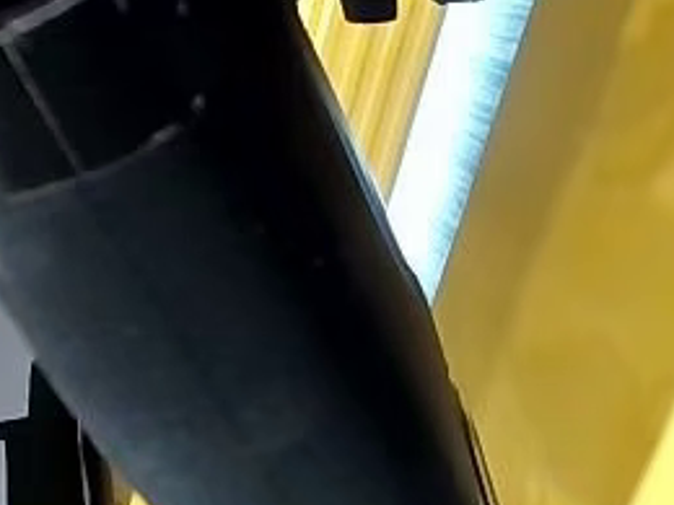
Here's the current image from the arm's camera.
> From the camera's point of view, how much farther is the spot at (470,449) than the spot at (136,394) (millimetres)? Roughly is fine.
23
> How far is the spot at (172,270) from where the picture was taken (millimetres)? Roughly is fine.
63
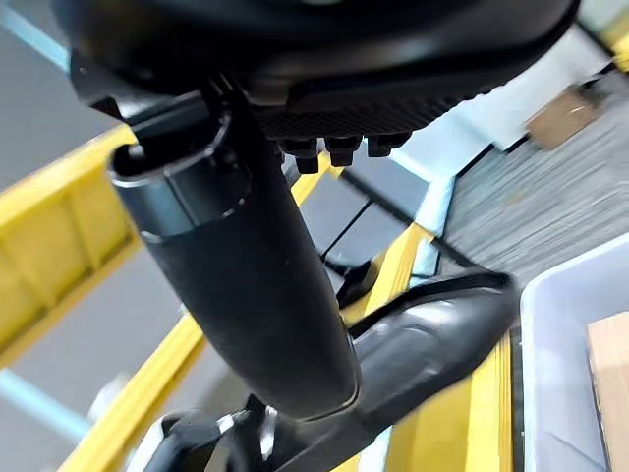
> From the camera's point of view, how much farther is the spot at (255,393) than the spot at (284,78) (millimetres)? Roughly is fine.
40
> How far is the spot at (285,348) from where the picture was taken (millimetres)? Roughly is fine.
83
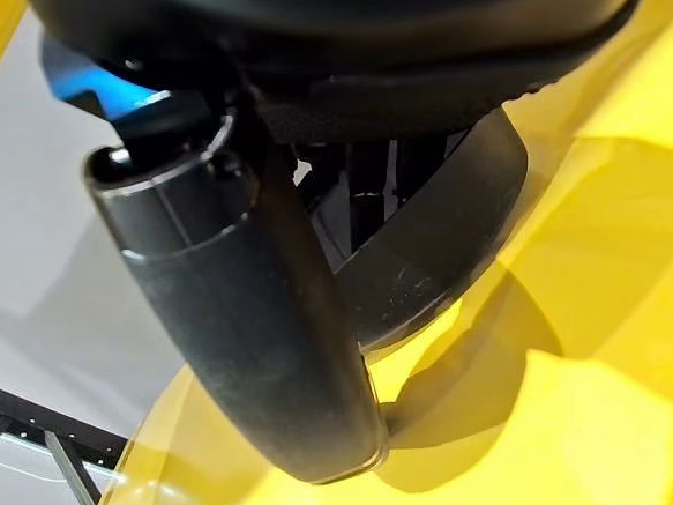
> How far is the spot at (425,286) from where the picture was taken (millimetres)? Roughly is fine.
109
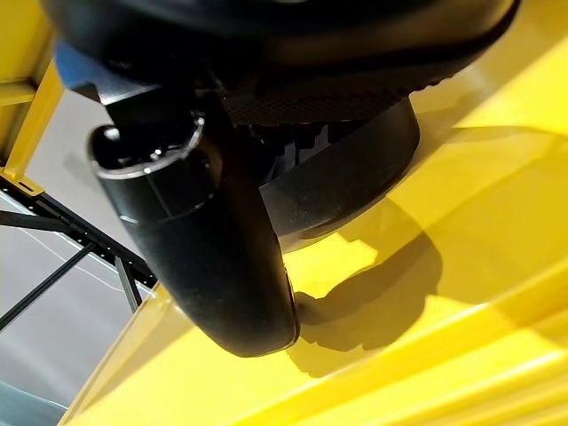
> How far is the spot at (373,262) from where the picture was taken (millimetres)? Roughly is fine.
106
